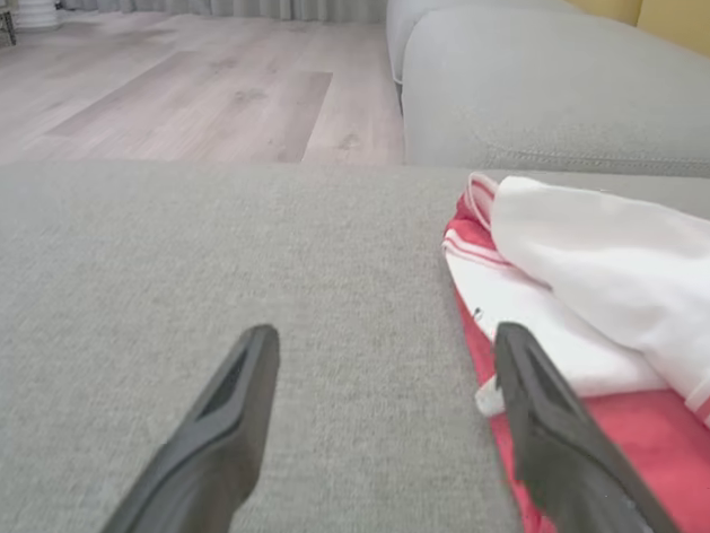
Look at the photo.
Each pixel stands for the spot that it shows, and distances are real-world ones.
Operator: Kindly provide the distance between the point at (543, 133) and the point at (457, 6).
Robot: The point at (543, 133) and the point at (457, 6) are 1.0 m apart.
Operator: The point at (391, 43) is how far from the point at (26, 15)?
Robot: The distance from the point at (26, 15) to the point at (391, 43) is 2.0 m.
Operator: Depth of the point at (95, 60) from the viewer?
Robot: The point at (95, 60) lies at roughly 2.4 m from the camera.
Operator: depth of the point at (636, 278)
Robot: The camera sees the point at (636, 278) at a depth of 0.2 m.
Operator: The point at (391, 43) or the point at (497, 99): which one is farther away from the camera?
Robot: Of the point at (391, 43) and the point at (497, 99), the more distant from the viewpoint is the point at (391, 43).
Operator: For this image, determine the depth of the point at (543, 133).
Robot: From the lens, the point at (543, 133) is about 0.6 m away.
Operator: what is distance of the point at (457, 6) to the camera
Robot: Relative to the camera, the point at (457, 6) sits at a depth of 1.4 m.
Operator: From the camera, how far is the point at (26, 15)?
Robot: The depth of the point at (26, 15) is 2.8 m.
